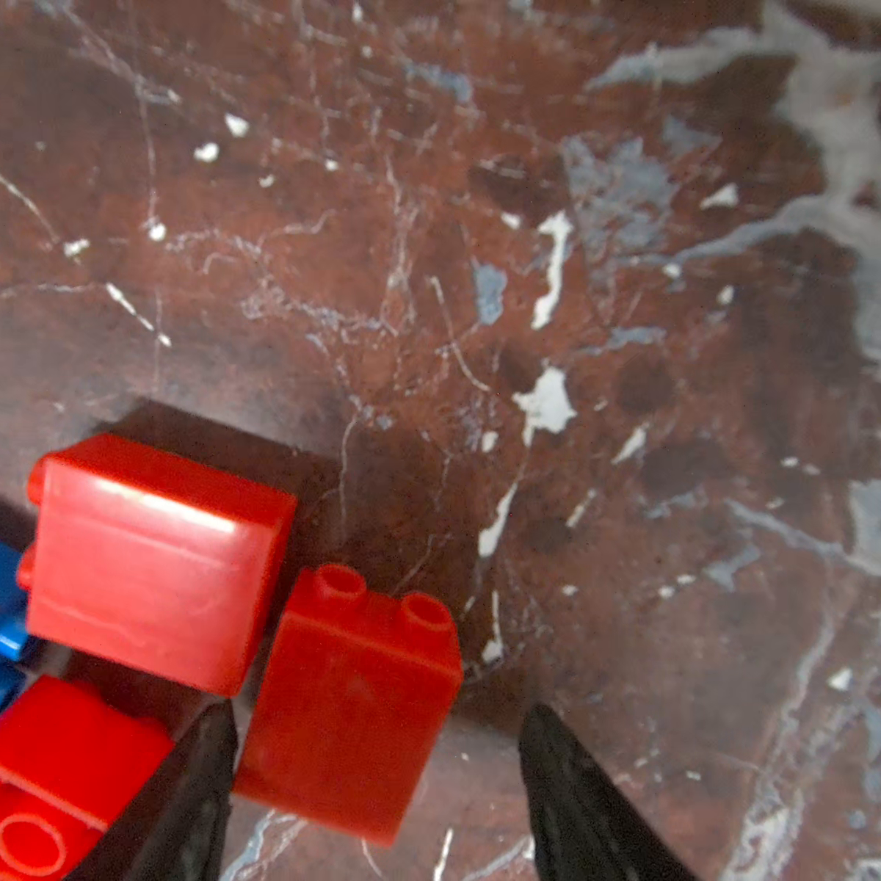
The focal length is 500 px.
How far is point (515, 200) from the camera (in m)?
0.078
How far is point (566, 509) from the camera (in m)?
0.090
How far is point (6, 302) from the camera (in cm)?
8.8
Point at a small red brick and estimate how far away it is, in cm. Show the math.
Position in the image: (356, 678)
Opposite edges: (311, 821), (390, 598)
Apparent span = sqrt((390 - 311)^2 + (821 - 598)^2) = 237 px
True span: about 4.0 cm
Distance = focal length * true span / apparent span = 500 * 4.0 / 237 = 8.4 cm
